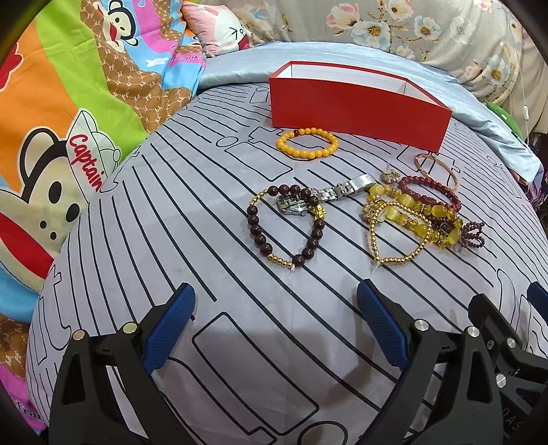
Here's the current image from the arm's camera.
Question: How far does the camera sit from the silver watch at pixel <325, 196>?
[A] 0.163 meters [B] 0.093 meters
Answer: A

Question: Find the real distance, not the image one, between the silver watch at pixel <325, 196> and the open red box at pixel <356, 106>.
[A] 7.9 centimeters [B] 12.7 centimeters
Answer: B

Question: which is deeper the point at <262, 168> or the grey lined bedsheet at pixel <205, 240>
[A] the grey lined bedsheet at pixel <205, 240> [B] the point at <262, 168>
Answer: B

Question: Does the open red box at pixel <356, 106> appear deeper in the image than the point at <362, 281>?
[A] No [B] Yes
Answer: B

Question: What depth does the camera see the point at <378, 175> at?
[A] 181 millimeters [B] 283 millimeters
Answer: A

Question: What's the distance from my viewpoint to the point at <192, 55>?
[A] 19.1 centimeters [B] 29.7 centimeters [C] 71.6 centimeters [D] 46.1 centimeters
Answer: D

